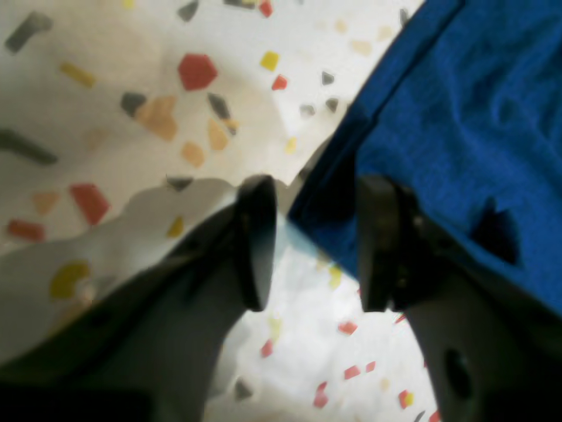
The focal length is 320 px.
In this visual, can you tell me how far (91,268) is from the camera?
11.9 centimetres

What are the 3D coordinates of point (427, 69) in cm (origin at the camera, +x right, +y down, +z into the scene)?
(7.8, -7.5, 16.0)

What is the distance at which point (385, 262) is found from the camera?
84 millimetres

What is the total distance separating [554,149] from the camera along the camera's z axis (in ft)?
0.655

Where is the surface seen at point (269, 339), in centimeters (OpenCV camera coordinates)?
(-0.5, 5.8, 14.5)

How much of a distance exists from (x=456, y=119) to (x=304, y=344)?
14.6 cm

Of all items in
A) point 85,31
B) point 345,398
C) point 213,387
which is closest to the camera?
point 85,31

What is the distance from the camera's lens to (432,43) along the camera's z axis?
0.160 metres

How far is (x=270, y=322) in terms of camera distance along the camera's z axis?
14.5cm

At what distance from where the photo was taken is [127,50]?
0.389 ft

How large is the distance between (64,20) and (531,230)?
0.277m

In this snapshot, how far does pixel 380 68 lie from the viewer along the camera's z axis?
152 mm

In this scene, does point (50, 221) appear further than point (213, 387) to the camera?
No

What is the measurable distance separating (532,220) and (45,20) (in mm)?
278

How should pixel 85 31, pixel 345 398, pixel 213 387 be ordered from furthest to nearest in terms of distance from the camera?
1. pixel 345 398
2. pixel 213 387
3. pixel 85 31

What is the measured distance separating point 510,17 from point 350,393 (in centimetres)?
23.9

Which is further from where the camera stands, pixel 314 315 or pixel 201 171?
pixel 314 315

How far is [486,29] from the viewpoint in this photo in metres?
0.172

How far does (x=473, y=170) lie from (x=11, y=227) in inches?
8.36

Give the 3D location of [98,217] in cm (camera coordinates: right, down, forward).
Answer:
(-6.3, 0.2, 11.9)

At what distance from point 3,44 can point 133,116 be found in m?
0.038

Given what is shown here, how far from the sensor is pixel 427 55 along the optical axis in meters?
0.159
